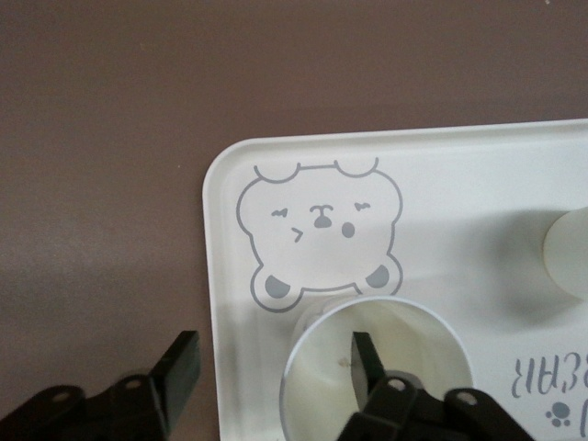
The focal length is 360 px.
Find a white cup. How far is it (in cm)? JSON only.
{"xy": [566, 239], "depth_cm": 21.1}
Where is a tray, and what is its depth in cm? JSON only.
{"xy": [450, 210], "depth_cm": 22.5}
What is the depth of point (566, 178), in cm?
23.3
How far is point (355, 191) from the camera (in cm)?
22.2
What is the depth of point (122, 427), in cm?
8.6
